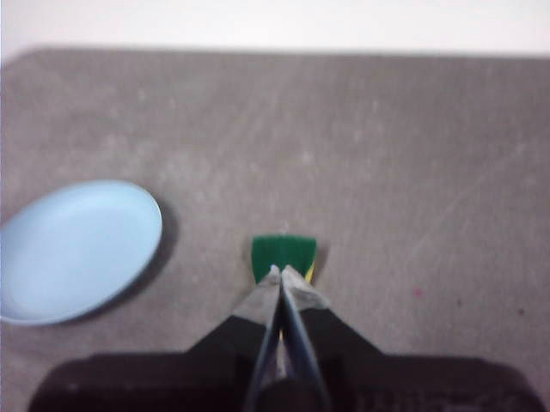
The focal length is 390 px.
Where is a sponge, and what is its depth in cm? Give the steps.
Location: (284, 252)
Opposite edges: (251, 258), (315, 258)
Apparent size = 315 - 251 = 64 px
True size ≈ 6.5 cm
Distance = focal length · true size / apparent size = 390 · 6.5 / 64 = 39.6 cm
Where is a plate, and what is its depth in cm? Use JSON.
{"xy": [78, 249], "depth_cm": 45.4}
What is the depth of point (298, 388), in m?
0.10
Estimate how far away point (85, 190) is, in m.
0.50
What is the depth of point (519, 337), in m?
0.34
